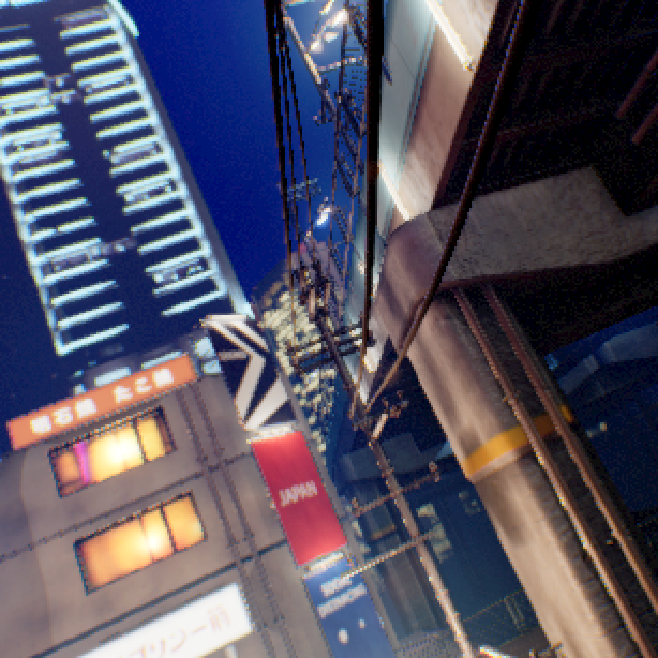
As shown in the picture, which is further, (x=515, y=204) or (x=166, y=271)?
(x=166, y=271)

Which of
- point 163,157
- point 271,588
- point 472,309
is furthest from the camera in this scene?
point 163,157

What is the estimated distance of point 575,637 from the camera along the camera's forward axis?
11.8m

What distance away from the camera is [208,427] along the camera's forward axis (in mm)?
22997

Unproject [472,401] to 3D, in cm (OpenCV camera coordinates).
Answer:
(261, 128, 1226)

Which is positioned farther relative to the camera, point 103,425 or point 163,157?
point 163,157

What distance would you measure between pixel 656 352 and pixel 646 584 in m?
32.3

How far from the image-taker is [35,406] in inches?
2040

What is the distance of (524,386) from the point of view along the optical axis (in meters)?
12.0

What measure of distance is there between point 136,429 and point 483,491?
13415mm

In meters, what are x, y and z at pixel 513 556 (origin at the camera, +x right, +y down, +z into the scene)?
(3.66, 4.43, 13.53)

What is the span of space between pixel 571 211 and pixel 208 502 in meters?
15.1

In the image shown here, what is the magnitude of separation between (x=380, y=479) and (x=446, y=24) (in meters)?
31.2

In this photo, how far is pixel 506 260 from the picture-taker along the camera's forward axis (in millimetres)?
12294

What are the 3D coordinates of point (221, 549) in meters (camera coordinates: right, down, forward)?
(-3.23, 6.78, 22.13)

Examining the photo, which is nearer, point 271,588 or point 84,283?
point 271,588

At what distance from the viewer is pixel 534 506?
11579 mm

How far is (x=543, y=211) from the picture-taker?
12.7 m

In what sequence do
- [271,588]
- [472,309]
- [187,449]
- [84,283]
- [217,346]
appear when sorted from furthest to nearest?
[84,283], [217,346], [187,449], [271,588], [472,309]

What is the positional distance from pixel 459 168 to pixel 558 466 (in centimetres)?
555

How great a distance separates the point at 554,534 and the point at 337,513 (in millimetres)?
14240

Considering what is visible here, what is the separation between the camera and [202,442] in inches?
914

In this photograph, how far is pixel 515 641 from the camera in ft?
68.1
